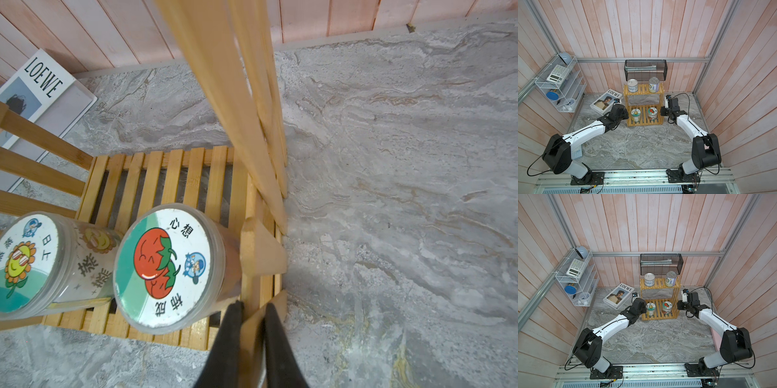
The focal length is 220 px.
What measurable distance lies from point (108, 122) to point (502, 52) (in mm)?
570

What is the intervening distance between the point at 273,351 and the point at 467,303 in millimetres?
231

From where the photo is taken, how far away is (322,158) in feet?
0.89

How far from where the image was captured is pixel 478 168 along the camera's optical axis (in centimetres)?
23.4

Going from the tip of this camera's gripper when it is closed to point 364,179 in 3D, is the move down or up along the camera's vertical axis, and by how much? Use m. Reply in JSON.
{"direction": "up", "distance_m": 0.066}

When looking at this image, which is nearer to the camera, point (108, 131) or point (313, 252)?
point (313, 252)

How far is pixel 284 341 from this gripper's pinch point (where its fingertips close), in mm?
27

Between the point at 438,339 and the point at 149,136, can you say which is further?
the point at 149,136

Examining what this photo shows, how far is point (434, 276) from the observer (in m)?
0.21

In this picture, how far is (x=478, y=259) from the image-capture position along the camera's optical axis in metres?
0.21

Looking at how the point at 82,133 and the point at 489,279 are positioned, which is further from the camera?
the point at 82,133

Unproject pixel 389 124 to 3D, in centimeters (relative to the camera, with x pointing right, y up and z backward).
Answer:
(15.8, 8.0, -26.9)

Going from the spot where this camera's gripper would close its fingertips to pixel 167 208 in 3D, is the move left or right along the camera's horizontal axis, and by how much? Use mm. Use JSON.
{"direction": "left", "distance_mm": 69}

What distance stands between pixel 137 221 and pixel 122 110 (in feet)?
0.99

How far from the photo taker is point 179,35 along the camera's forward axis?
0.05m

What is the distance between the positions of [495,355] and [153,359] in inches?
12.45

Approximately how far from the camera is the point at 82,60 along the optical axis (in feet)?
1.48

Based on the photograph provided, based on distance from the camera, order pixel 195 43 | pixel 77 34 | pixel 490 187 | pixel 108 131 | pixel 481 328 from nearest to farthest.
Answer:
pixel 195 43
pixel 481 328
pixel 490 187
pixel 108 131
pixel 77 34

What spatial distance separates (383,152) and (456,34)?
0.624 feet

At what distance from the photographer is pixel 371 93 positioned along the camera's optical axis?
287 mm

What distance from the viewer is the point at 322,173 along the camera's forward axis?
0.872ft

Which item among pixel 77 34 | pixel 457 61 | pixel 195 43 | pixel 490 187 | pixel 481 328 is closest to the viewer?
pixel 195 43

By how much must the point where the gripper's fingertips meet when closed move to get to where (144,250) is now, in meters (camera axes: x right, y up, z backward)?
(-0.081, 0.011, -0.061)

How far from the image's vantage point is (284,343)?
0.07 meters

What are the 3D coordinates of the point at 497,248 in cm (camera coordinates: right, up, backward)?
(22.2, -4.7, -21.0)

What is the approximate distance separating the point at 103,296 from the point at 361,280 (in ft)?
0.84

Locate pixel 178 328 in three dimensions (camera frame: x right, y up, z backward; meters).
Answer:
(-0.052, -0.081, -0.140)
